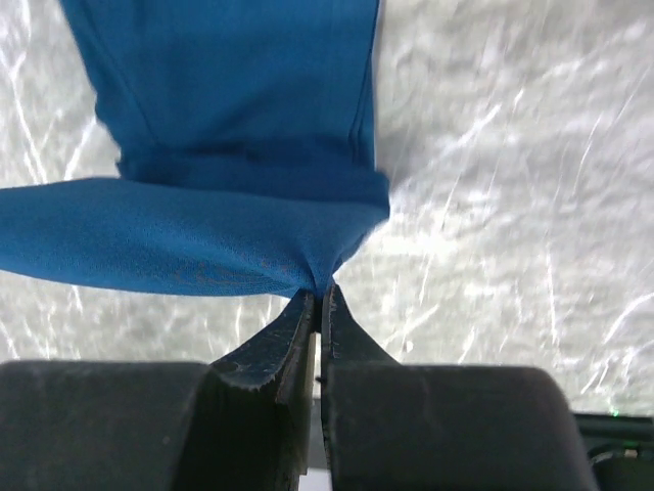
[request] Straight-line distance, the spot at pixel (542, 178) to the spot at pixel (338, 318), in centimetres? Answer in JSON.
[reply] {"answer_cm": 20.8}
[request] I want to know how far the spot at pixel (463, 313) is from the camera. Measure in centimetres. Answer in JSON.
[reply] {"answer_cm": 32.3}
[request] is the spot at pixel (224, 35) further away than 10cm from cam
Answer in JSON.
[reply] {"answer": true}
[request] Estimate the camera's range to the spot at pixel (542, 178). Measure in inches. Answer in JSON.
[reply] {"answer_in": 10.1}
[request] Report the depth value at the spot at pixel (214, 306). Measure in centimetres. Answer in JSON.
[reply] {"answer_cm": 39.6}
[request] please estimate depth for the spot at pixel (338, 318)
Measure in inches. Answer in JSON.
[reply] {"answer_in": 4.2}
